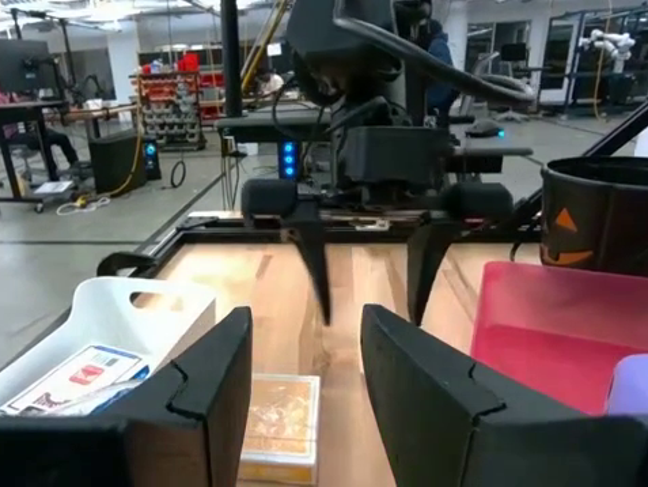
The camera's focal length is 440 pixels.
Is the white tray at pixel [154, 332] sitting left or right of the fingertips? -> Left for the white tray.
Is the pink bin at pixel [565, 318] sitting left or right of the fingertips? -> Right for the pink bin.
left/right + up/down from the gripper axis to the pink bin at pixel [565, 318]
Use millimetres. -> It's 278mm right and 157mm down in the gripper's frame.
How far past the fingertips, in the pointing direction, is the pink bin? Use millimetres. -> I'd say 280mm.
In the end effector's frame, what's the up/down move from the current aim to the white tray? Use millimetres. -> Just 169mm down.
